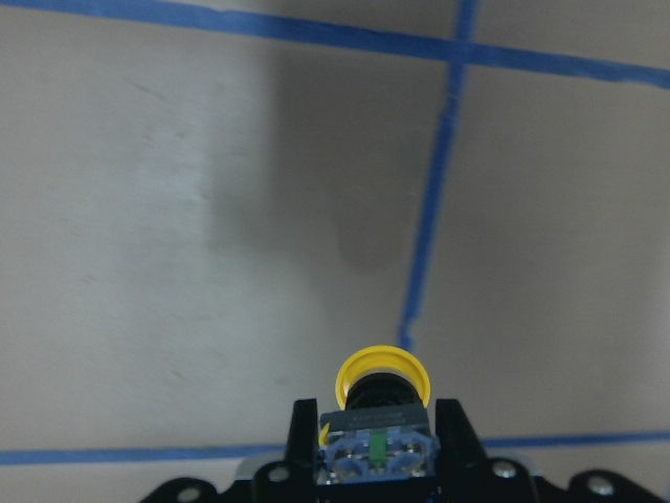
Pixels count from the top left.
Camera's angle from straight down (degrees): 21
